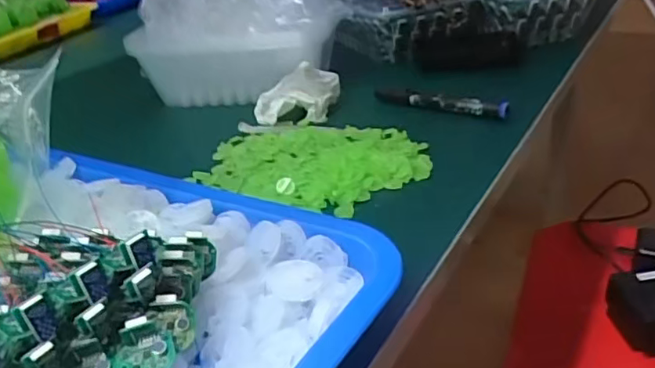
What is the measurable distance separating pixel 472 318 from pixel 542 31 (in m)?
0.745

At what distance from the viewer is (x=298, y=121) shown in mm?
531

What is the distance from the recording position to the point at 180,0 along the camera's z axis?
1.895ft

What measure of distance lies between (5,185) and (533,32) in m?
0.533

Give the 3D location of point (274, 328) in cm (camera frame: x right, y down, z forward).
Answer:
(-2.5, 7.0, 28.4)

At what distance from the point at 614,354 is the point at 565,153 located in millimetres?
1180

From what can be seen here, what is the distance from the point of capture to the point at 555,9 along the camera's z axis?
0.626 metres

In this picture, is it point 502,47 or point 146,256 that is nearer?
point 146,256

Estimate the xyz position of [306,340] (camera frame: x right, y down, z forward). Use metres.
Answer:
(-0.010, 0.073, 0.276)

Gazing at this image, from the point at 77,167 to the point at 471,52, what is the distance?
41.3 centimetres

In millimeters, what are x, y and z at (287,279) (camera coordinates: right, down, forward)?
(-21, 50, 310)

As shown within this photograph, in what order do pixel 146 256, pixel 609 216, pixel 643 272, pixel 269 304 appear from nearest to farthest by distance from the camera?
pixel 146 256 < pixel 269 304 < pixel 643 272 < pixel 609 216

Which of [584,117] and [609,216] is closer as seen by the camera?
[609,216]

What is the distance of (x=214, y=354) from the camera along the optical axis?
0.279 metres

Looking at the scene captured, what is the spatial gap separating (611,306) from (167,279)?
51.5 cm

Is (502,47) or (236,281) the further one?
(502,47)

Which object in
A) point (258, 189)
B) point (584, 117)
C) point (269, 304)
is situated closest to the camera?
point (269, 304)

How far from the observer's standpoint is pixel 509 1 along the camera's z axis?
1.972 ft

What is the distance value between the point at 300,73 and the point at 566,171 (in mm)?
1424

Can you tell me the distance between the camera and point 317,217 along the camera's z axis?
1.105ft

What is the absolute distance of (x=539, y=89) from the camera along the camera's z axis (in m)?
0.711

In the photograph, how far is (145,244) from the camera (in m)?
0.257

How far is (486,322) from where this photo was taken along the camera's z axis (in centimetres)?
124.2
